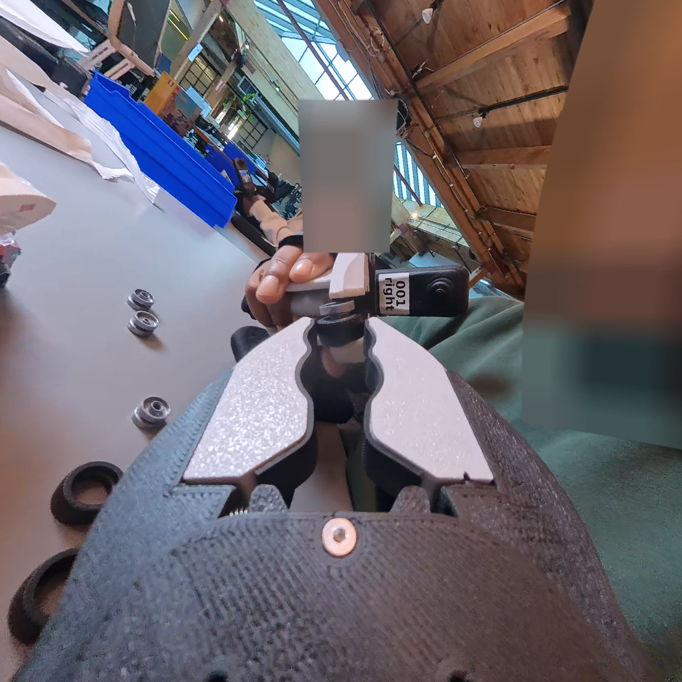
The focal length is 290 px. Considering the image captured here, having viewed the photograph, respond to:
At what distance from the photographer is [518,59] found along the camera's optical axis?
9.080 feet

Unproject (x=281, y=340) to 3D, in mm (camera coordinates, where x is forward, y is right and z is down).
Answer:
(108, -22, 0)

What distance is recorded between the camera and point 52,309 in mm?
183

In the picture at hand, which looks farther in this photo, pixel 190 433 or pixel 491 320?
pixel 491 320

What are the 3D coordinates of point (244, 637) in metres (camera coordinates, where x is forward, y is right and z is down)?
(0.039, -0.013, 0.041)

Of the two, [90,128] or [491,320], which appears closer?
[491,320]

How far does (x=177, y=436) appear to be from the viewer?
72mm

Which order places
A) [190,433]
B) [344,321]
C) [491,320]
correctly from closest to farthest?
[190,433]
[344,321]
[491,320]

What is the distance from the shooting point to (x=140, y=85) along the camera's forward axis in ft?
10.437

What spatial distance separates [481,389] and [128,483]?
0.287m

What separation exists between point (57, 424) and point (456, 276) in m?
0.275

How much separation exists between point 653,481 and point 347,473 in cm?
22.7

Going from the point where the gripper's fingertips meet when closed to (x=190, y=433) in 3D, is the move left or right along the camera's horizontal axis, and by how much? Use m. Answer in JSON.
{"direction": "left", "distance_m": 0.038}

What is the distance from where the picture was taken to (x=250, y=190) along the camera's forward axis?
3.072 ft

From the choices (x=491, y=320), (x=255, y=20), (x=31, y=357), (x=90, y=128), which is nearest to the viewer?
(x=31, y=357)

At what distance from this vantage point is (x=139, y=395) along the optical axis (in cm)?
18.5

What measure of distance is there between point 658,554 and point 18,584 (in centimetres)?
29.6

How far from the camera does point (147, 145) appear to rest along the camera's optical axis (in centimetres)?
55.3

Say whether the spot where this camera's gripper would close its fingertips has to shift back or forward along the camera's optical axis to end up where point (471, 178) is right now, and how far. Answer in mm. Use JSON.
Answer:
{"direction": "forward", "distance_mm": 4465}

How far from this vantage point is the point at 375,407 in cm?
8.0

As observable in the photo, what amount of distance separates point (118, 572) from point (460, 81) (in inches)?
192.38

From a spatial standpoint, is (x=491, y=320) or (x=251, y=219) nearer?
(x=491, y=320)

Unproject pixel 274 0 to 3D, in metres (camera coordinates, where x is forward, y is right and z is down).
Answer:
(4.688, -1.091, -5.578)

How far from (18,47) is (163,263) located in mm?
557

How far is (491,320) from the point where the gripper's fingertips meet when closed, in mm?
250

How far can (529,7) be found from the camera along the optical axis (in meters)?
2.380

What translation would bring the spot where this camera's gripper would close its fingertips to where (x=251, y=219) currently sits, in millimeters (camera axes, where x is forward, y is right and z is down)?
(825, -302, -403)
